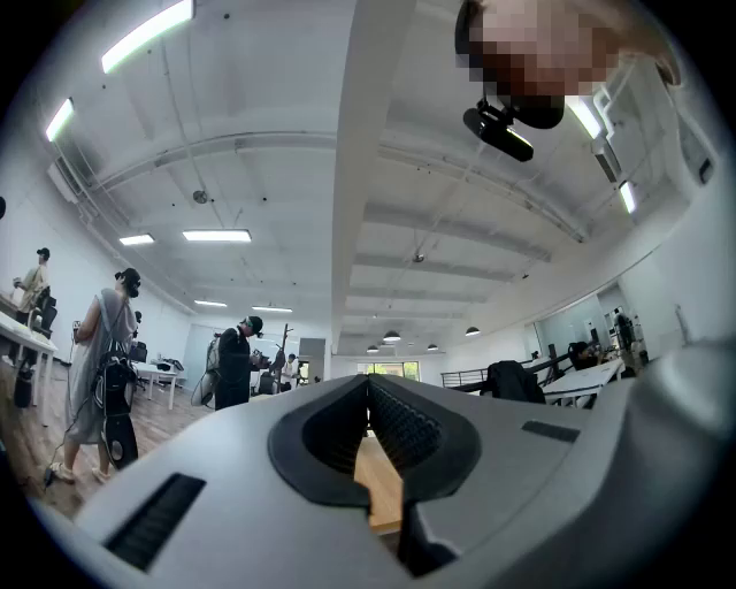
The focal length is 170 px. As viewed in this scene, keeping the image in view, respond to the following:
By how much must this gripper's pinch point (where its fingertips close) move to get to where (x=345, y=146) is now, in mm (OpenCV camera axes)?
(-109, -735, 562)

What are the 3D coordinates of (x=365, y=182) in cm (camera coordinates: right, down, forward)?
(-1.1, -60.0, 85.9)

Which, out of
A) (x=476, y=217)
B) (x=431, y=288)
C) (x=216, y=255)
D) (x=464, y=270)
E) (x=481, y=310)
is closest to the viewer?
(x=476, y=217)

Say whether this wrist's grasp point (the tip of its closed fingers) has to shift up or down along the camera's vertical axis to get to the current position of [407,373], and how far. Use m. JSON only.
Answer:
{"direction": "down", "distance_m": 2.886}

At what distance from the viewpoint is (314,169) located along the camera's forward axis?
74.16 inches

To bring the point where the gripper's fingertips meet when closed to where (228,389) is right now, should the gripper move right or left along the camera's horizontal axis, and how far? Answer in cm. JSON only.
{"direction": "left", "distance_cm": 123.7}

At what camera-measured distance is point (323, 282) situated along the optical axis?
4441mm

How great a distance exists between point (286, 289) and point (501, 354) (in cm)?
712.8

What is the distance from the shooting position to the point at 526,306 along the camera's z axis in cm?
430.4

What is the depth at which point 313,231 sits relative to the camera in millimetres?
2878

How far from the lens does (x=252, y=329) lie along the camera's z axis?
4.874 feet

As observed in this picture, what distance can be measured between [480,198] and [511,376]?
2.483 metres

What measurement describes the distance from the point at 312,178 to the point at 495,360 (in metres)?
7.001

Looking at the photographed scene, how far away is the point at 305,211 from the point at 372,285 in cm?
265.7

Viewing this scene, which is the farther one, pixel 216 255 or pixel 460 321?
pixel 460 321

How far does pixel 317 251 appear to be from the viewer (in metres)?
3.348

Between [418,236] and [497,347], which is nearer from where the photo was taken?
[418,236]

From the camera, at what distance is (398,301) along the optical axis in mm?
5423

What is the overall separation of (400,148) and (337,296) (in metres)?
1.938

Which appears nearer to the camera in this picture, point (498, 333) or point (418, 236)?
point (418, 236)

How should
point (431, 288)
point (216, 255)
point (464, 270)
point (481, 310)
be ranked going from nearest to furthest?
point (216, 255), point (464, 270), point (431, 288), point (481, 310)

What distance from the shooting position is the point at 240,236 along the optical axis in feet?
6.018

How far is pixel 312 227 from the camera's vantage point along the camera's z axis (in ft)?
9.132

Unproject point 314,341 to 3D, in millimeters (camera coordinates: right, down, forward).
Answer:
(-1640, 1547, 5173)

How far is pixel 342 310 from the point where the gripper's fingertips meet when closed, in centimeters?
255.3

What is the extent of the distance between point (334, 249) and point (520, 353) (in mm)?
6276

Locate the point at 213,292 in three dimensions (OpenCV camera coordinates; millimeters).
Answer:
(-5080, 39, 4630)
